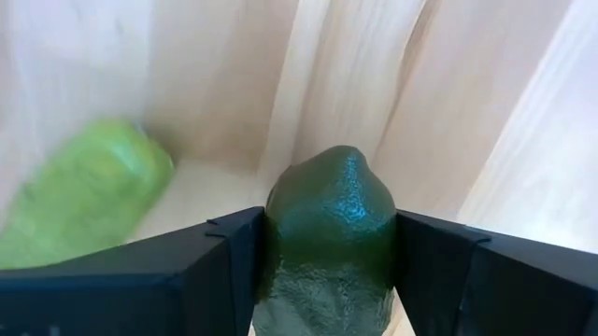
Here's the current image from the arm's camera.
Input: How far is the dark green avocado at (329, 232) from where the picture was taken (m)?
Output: 0.087
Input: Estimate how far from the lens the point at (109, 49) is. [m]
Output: 0.109
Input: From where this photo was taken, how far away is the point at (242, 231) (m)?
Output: 0.074
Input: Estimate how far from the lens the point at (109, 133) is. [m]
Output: 0.094
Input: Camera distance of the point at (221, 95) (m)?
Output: 0.116
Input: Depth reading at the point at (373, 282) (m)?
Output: 0.092
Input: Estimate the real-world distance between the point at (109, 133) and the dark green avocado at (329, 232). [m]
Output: 0.075
